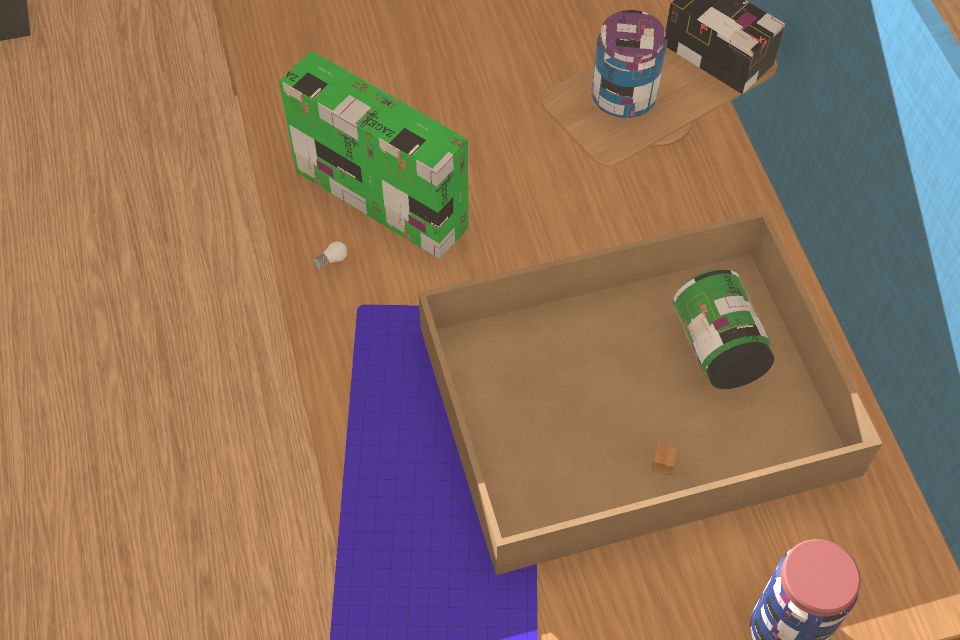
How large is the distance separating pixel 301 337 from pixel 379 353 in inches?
3.58

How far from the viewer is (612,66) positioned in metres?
1.445

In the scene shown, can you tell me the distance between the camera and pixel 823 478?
4.313 ft

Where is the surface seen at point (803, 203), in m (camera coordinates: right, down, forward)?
(0.408, -0.147, 1.617)

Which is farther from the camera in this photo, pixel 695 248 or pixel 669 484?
pixel 695 248

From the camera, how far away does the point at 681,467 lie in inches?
52.85

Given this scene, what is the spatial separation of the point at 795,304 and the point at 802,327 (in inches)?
1.03

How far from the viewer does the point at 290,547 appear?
1937 mm

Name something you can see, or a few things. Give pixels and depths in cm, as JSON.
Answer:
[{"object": "jar", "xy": [723, 328], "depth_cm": 134.5}]

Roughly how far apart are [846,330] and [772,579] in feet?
1.649

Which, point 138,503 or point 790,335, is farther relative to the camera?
point 138,503

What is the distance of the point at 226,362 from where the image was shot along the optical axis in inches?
82.98

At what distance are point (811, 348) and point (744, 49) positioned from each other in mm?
362

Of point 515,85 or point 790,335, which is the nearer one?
point 790,335

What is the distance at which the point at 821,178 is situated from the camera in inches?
60.96

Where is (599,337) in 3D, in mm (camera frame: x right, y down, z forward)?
(133, 19, 1427)

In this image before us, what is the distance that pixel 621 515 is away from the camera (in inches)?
48.89

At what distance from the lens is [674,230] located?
151.2 centimetres
